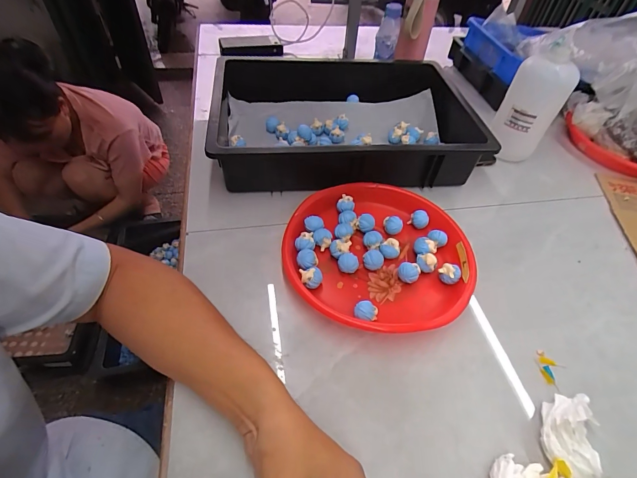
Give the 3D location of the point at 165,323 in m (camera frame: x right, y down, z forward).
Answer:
(-0.150, 0.083, 0.342)

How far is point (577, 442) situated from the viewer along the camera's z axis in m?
0.35

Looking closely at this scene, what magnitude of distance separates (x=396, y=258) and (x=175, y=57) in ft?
7.36

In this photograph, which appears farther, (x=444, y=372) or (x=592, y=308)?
(x=592, y=308)

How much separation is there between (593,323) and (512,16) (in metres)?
0.80

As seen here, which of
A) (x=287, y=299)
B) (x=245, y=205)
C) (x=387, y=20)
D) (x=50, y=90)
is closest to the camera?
(x=287, y=299)

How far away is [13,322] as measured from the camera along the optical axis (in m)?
0.32

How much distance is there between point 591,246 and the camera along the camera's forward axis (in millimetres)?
540

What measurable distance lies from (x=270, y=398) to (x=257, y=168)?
32.9 centimetres

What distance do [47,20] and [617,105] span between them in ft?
7.41

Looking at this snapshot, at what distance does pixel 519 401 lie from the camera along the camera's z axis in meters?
0.37

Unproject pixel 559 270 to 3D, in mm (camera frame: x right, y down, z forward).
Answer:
(352, 46, 508)

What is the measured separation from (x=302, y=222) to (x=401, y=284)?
0.17m

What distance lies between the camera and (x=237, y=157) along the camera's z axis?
0.50m

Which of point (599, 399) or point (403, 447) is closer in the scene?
point (403, 447)

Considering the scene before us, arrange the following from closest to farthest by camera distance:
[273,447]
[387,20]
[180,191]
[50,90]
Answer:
[273,447] → [387,20] → [50,90] → [180,191]

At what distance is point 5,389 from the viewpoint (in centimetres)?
31.2

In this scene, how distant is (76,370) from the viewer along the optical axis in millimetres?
1028

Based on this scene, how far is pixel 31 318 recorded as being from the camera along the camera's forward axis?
0.32 metres

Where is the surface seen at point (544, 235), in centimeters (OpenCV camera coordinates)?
(35.8, -0.5, 55.3)

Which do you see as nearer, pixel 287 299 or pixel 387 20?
pixel 287 299

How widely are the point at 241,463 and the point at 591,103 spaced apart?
0.88 meters

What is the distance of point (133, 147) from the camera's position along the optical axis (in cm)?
110.0
